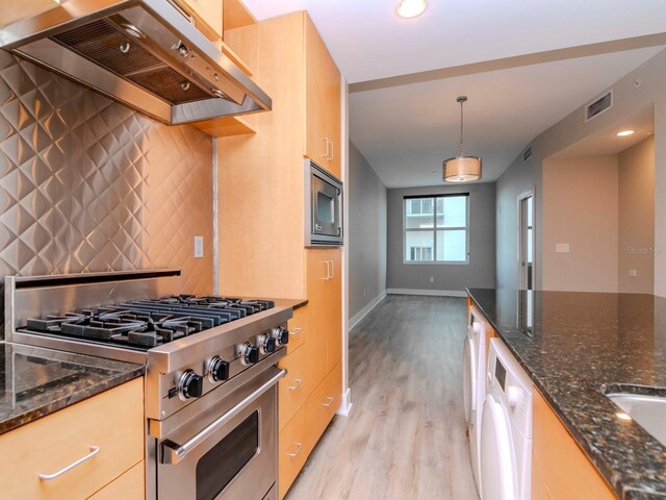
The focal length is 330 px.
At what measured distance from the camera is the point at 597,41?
1.94 m

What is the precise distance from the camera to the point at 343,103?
2.40 metres

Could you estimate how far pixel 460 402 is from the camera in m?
2.47

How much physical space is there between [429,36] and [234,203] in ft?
4.83

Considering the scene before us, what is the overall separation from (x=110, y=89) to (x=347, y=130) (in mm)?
1532

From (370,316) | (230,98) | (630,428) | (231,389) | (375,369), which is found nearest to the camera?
(630,428)

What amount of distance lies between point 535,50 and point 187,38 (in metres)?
2.07

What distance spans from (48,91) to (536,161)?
5106mm

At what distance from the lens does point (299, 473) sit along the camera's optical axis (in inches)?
65.9

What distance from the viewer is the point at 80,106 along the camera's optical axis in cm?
125

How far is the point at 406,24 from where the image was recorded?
1.80m

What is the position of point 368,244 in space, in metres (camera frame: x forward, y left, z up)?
(5.97, -0.65, 0.10)

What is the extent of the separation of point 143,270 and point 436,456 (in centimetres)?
182

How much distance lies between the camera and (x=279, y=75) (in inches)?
70.6

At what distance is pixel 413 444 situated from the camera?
196cm

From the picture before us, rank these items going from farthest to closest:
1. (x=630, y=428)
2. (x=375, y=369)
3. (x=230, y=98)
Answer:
(x=375, y=369)
(x=230, y=98)
(x=630, y=428)

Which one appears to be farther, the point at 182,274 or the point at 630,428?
the point at 182,274

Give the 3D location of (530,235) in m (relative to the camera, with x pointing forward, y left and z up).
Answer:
(5.16, -3.08, 0.22)

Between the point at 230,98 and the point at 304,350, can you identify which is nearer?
the point at 230,98

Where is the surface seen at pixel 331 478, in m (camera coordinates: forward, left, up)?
(1.66, 0.01, -1.15)

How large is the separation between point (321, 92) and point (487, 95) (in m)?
2.11

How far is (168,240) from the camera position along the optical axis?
63.8 inches
